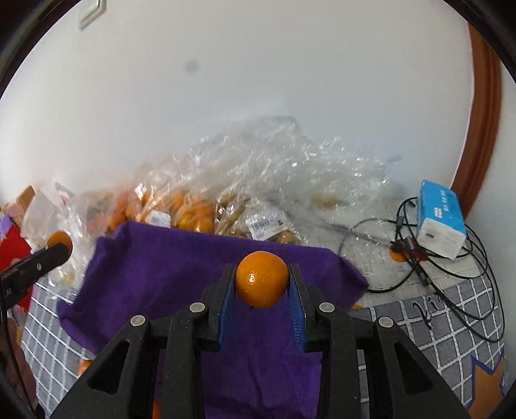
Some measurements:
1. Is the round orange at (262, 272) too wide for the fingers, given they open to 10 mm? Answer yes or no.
Yes
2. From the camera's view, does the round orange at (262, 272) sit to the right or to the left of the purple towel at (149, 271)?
Right
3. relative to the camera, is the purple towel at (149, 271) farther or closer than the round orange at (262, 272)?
Farther
